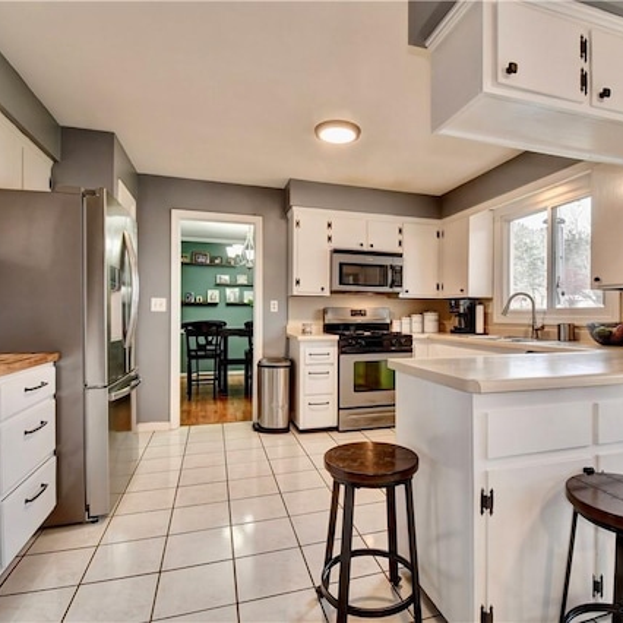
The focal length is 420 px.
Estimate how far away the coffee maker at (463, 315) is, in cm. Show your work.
Opposite edges: (463, 298), (463, 333)
Real size ≈ 36.0 cm
Size in the image = 333 - 298 = 35 px
Depth = focal length × real size / size in the image = 420 × 36.0 / 35 = 432.0 cm
